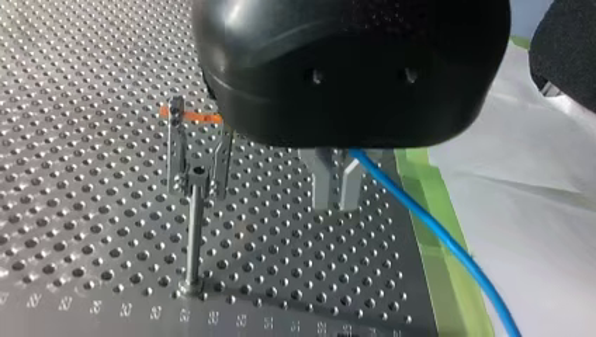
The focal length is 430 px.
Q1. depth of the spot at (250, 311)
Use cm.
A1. 31.7

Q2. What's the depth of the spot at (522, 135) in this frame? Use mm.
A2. 600

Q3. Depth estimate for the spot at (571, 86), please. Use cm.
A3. 72.3

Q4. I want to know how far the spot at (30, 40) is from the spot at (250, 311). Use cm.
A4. 41.4

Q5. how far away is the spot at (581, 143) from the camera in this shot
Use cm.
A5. 63.0

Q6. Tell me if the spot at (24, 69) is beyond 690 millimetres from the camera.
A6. no

